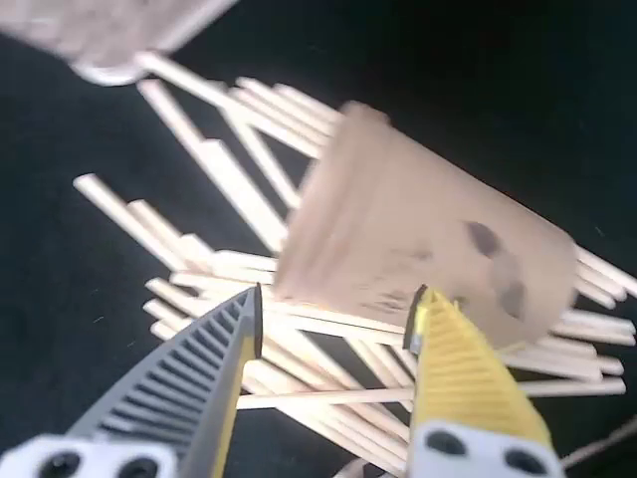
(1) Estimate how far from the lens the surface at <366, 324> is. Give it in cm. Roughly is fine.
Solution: 21 cm
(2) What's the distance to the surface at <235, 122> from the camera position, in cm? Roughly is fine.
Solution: 20 cm
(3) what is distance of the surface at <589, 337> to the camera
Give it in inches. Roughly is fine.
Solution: 8 in
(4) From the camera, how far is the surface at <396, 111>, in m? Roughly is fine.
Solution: 0.20 m
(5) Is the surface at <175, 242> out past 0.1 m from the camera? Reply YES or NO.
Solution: YES
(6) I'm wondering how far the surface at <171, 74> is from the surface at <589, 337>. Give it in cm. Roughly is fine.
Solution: 22 cm
